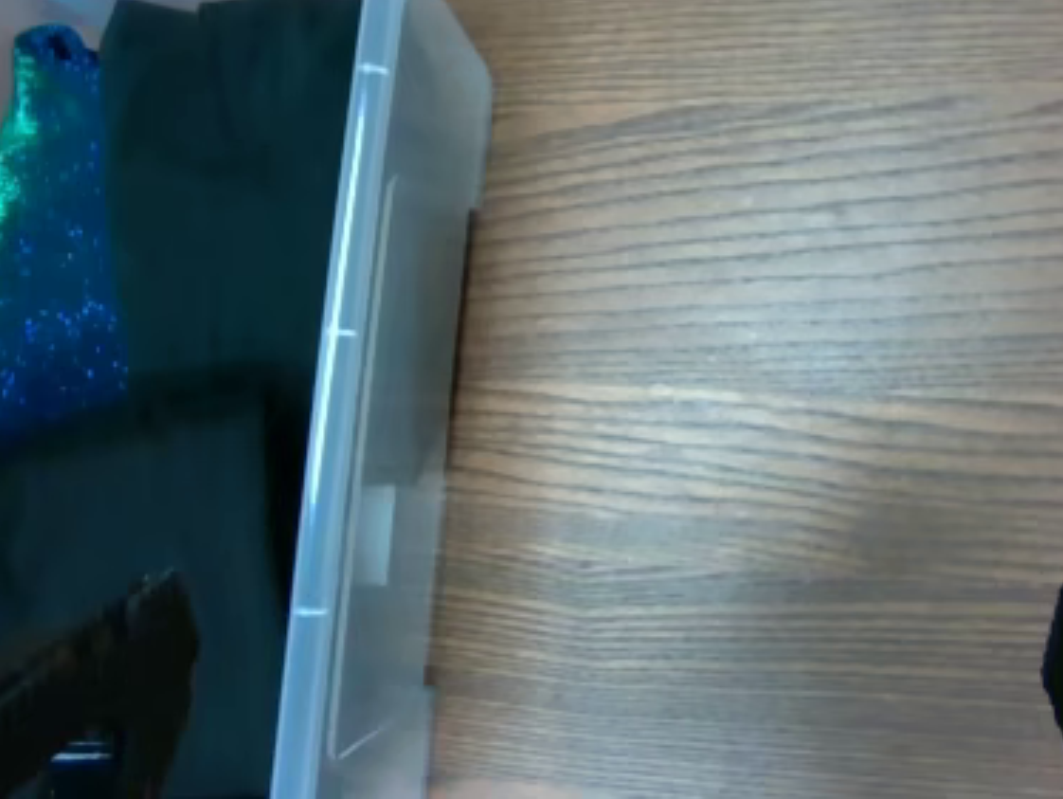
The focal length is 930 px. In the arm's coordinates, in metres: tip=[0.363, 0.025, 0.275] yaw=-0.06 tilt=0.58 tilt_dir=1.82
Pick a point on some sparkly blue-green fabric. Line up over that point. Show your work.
Sparkly blue-green fabric: pixel (18, 260)
Where the gripper would land: (759, 453)
Gap right in the image ≈ -0.325 m
Gap up in the image ≈ 0.080 m
Image right, in the arm's axes = (cos(yaw), sin(yaw)) = (cos(-0.06), sin(-0.06)) = (0.998, -0.060)
Image up, in the arm's axes = (-sin(yaw), cos(yaw)) = (0.060, 0.998)
Move = gap right · image right + gap up · image up = -0.325 · (0.998, -0.060) + 0.080 · (0.060, 0.998) = (-0.320, 0.099) m
New position = tip + move = (0.363, 0.025) + (-0.320, 0.099) = (0.043, 0.124) m
Distance to move = √((-0.320)² + 0.099²) = 0.335 m
Lined up already (within 0.02 m)? 0.335 ≥ 0.02, so no
